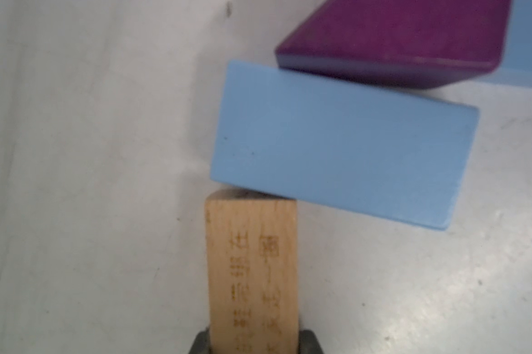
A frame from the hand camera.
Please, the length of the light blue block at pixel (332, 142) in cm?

approximately 5.5cm

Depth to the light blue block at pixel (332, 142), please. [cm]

approximately 7.0cm

